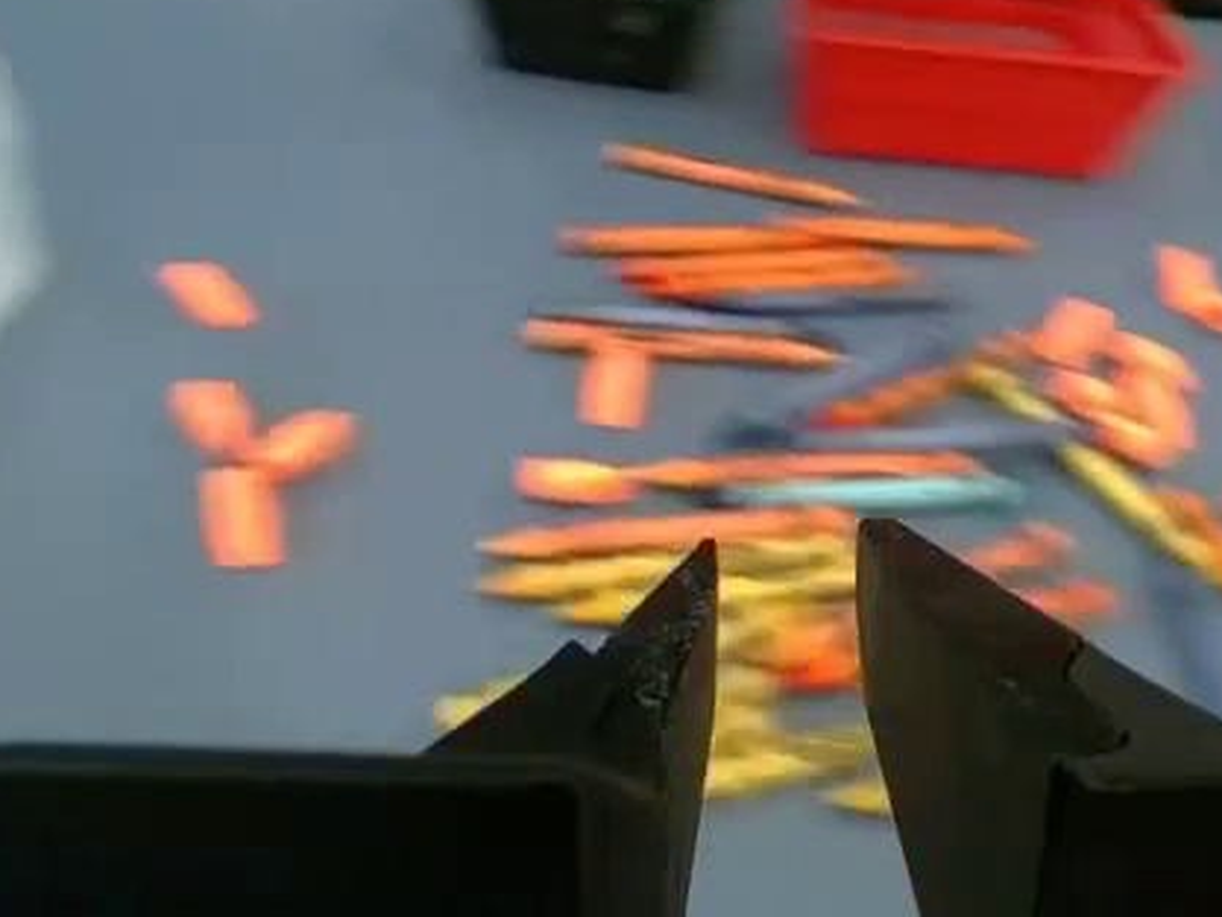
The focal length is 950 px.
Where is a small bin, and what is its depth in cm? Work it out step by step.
Location: (997, 57)
Endpoints: (795, 33), (1195, 70)
Apparent span = sqrt((1195 - 795)^2 + (70 - 33)^2) = 402 px
Real span ≈ 15.0 cm
Distance from the camera = focal length * real span / apparent span = 950 * 15.0 / 402 = 35.4 cm
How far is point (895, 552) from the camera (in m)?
0.095
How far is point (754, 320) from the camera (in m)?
0.309
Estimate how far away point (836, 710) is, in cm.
22.0
